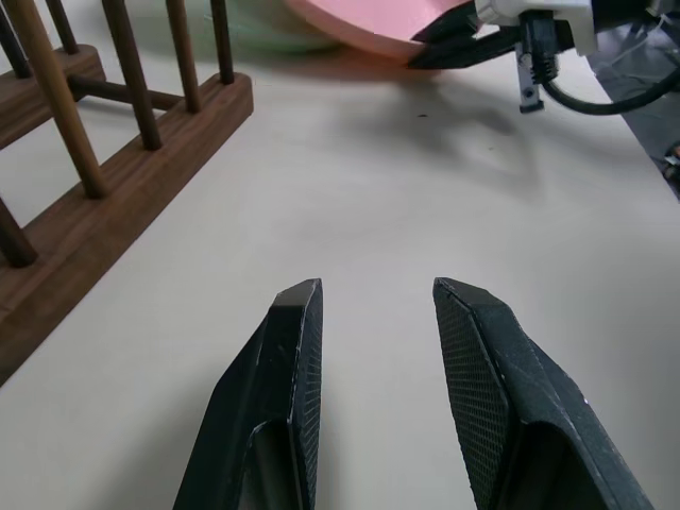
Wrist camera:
Input: Compute the norm of the vector from the point at <316, 130> to the point at <121, 28>. (in millimeters)
Output: 116 mm
Input: Compute the norm of the vector from the point at <131, 267> to the point at <476, 125>. (in millimeters)
Output: 217 mm
Input: Compute the norm of the vector from the point at <496, 371> to the point at <526, 151>. (in millimeters)
Output: 222 mm
